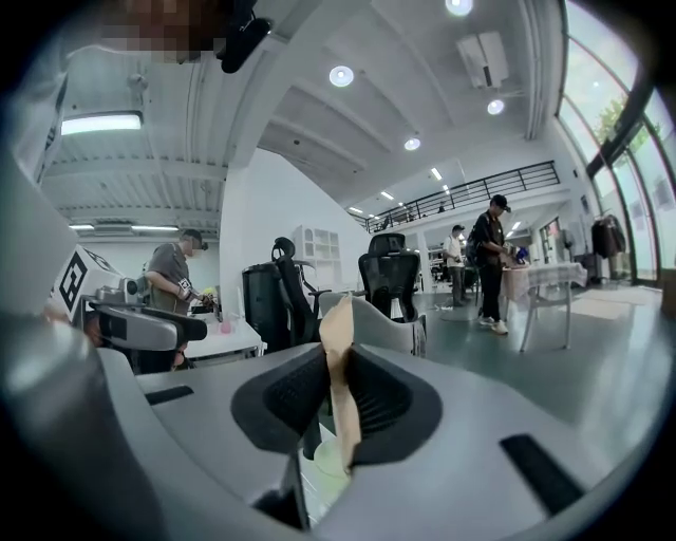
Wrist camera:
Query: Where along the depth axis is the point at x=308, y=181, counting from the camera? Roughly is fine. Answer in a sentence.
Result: Relative to the camera, the point at x=308, y=181 sits at a depth of 3.4 metres.
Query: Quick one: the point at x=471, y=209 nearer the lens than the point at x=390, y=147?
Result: yes
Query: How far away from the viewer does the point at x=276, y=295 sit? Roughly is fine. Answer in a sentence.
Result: The range from the camera to the point at x=276, y=295 is 1.4 metres.
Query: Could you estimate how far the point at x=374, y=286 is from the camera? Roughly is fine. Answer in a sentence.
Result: Measured from the camera, the point at x=374, y=286 is 1.2 metres away.
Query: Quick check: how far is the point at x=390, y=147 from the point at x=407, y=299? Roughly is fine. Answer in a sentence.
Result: In the real scene, the point at x=390, y=147 and the point at x=407, y=299 are separated by 6.8 metres, point to point.
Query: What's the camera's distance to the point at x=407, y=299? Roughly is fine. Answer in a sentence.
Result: From the viewpoint of this photo, the point at x=407, y=299 is 1.2 metres away.
